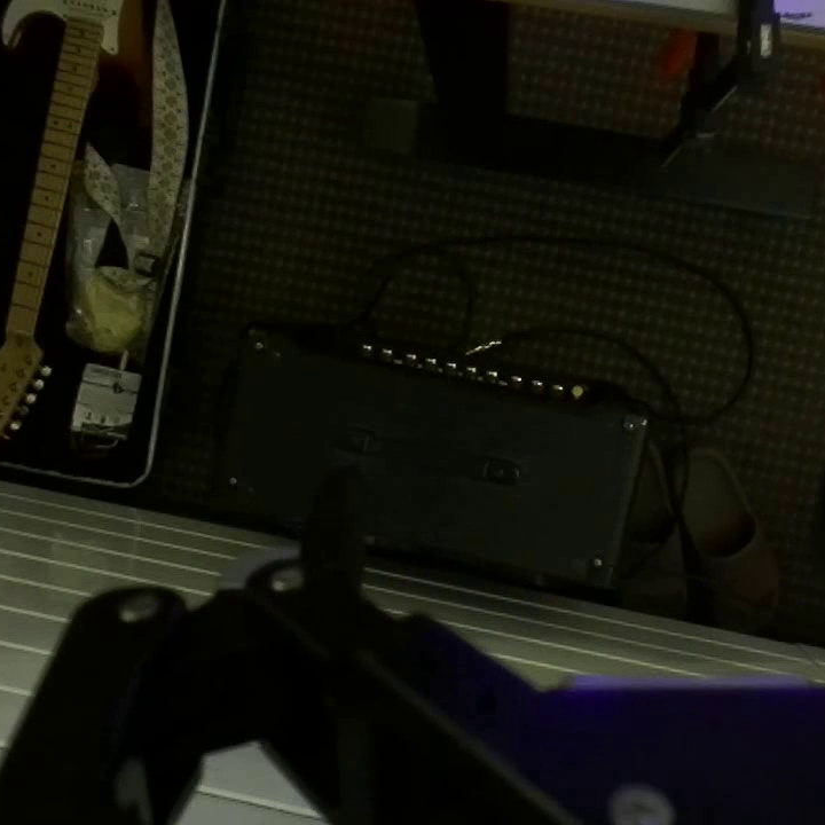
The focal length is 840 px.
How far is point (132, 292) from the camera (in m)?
1.24
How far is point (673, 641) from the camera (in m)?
1.11
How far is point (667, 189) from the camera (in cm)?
122.9
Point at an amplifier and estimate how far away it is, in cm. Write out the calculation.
Position in the image: (493, 450)
Edges: (230, 417), (632, 491)
Span in pixels = sqrt((632 - 230)^2 + (491 - 417)^2) = 409 px
Physical span: about 47.3 cm
Depth = focal length * physical span / span in pixels = 840 * 47.3 / 409 = 97.1 cm
